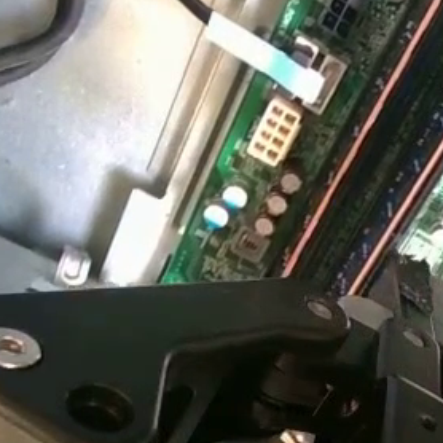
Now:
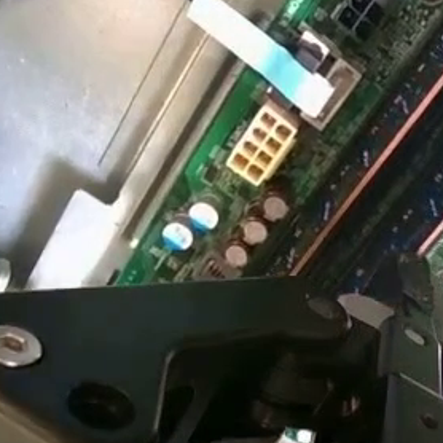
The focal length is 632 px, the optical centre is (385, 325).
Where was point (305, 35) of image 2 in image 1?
[298, 40]
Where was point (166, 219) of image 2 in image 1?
[205, 204]
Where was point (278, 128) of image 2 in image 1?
[285, 116]
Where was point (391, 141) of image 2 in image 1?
[370, 115]
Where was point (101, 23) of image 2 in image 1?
[139, 53]
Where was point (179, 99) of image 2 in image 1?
[206, 106]
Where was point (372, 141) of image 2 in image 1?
[359, 118]
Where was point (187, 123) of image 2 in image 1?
[214, 124]
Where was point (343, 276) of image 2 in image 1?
[352, 237]
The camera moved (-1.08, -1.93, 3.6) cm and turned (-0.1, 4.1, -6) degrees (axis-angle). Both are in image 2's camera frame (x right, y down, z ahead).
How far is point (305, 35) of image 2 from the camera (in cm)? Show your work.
In image 1: (298, 40)
Lens distortion: small
Without the rotation = (298, 40) rotated by (0.1, -4.1, 6) degrees = (282, 26)
Parallax in x = 282 - 305 = -23 px
Pixels from centre = 282 - 385 = -103 px
Depth = (focal length * move right - pixels from centre * move ahead) / parallax = (632 * (-1.08) - (-103) * 3.6) / (-23) = (-682.56 - (-370.8)) / (-23) = -311.76 / (-23) = 13.6 cm
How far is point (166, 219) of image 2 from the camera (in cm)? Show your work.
In image 1: (205, 204)
Lens distortion: small
Without the rotation = (205, 204) rotated by (0.1, -4.1, 6) degrees = (169, 179)
Parallax in y = 179 - 219 = -40 px
Pixels from centre = 179 - 325 = -146 px
Depth = (focal length * move down - pixels from centre * move ahead) / parallax = (632 * (-1.93) - (-146) * 3.6) / (-40) = (-1219.76 - (-525.6)) / (-40) = -694.16 / (-40) = 17.4 cm
